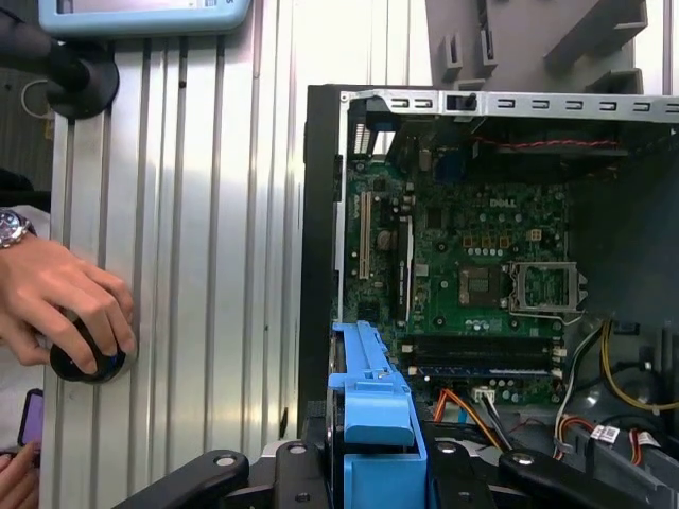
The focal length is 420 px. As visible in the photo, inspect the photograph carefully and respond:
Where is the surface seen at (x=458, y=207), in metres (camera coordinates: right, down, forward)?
(0.123, -0.052, 0.424)

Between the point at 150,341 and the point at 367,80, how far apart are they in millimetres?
363

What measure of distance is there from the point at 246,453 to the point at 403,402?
37.7 cm

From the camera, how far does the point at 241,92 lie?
451mm

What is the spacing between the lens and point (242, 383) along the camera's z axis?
1.445 ft

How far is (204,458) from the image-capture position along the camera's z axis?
0.355 feet

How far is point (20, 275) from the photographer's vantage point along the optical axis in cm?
39.0

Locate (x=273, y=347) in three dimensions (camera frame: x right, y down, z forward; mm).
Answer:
(-67, 92, 442)

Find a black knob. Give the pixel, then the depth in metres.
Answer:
(72, 368), 0.392 metres

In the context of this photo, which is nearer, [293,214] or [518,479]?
[518,479]

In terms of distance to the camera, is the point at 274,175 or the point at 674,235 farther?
the point at 274,175

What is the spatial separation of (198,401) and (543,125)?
40.3cm

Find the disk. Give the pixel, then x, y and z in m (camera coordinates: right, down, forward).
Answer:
(369, 398), at (0.009, 0.039, 0.118)

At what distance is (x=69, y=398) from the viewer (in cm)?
43.9

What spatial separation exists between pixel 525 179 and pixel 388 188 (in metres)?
0.129

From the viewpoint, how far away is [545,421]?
420 mm

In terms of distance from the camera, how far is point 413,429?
0.386 feet

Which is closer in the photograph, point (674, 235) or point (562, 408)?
point (674, 235)

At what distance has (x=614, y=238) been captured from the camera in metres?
0.356
